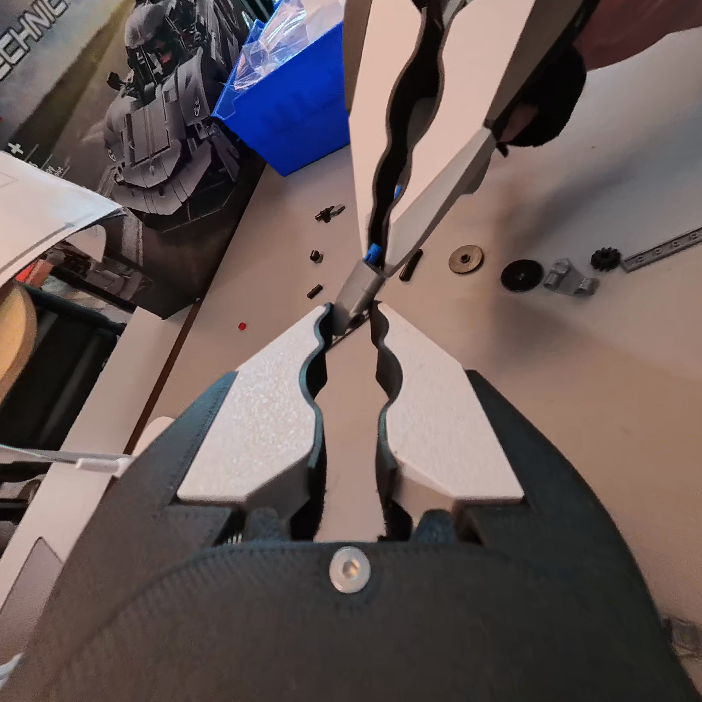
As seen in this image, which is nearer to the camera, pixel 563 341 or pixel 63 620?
pixel 63 620

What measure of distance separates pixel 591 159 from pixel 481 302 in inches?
4.80

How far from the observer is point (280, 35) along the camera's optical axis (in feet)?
0.98

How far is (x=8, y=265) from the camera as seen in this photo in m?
0.18

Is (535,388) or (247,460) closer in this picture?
(247,460)

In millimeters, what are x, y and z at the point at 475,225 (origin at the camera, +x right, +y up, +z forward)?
(95, 96, 246)

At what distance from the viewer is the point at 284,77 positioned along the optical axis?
31.4 cm

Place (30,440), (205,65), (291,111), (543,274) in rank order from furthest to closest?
(30,440), (205,65), (291,111), (543,274)

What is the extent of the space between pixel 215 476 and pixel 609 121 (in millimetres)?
316

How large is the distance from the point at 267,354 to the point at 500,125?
0.11 metres

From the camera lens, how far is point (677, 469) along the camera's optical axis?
5.61 inches

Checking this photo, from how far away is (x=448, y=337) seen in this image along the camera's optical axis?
22.2cm

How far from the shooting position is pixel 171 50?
0.36m

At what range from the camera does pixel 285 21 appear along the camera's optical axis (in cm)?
30.1

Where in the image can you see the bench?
(578, 394)

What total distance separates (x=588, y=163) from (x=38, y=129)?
1.459ft

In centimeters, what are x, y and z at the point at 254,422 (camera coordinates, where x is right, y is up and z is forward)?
(-2.3, -1.7, 7.9)

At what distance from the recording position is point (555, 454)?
72mm
